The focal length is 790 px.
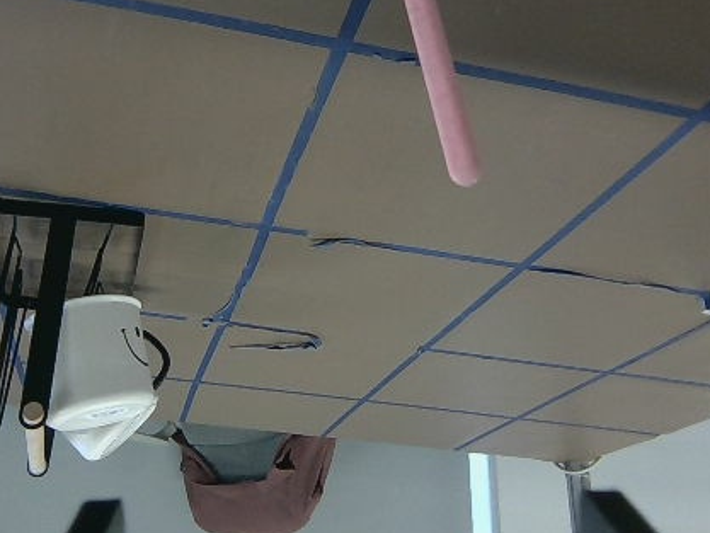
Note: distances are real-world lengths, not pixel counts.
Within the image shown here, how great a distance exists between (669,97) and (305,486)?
6.104ft

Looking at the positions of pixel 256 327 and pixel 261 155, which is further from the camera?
pixel 256 327

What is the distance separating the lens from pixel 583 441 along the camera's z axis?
1352 mm

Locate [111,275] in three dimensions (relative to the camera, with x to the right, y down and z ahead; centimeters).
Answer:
(-23.4, 0.8, 74.4)

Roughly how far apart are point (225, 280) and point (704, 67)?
1.507 feet

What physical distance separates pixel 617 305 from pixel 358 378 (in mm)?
371

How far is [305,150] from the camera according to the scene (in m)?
0.556

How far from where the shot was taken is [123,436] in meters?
0.704

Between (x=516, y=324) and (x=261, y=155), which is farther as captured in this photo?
(x=516, y=324)

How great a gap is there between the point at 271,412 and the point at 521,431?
405 mm

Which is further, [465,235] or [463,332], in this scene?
[463,332]

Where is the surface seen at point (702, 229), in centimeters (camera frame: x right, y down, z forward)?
(28.1, -3.1, 66.0)

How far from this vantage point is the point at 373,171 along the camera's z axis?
582 mm

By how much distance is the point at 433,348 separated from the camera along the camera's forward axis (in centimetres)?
94.1

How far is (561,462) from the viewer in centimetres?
148.4

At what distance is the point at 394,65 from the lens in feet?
1.549

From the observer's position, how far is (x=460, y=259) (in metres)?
0.718

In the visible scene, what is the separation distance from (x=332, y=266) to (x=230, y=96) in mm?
268

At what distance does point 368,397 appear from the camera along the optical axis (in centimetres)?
113.2

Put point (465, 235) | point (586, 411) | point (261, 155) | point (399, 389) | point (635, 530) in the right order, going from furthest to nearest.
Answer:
1. point (586, 411)
2. point (399, 389)
3. point (465, 235)
4. point (261, 155)
5. point (635, 530)

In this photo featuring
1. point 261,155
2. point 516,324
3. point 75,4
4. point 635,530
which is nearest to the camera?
point 635,530

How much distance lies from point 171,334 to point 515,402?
509 mm

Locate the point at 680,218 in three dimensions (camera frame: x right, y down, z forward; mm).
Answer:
(257, -38, 645)
